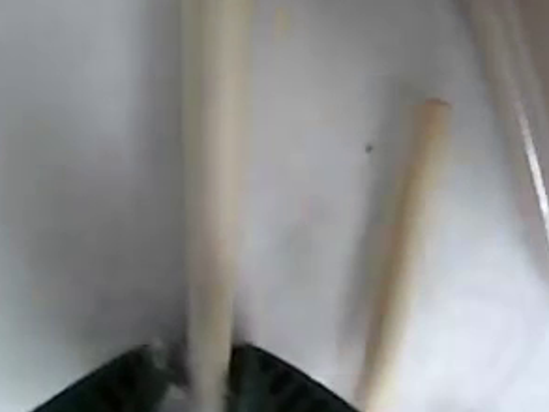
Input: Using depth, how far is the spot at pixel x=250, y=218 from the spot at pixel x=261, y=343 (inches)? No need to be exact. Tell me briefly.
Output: 1in or so.
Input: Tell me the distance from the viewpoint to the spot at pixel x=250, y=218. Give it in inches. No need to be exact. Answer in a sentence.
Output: Its depth is about 6in.
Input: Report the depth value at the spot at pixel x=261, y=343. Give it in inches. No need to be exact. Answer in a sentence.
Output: That's 6in.
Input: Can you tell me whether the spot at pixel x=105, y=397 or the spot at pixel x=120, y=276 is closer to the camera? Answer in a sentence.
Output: It looks like the spot at pixel x=105, y=397 is nearer.
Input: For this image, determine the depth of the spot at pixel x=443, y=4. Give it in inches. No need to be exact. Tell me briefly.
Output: About 5in from the camera.
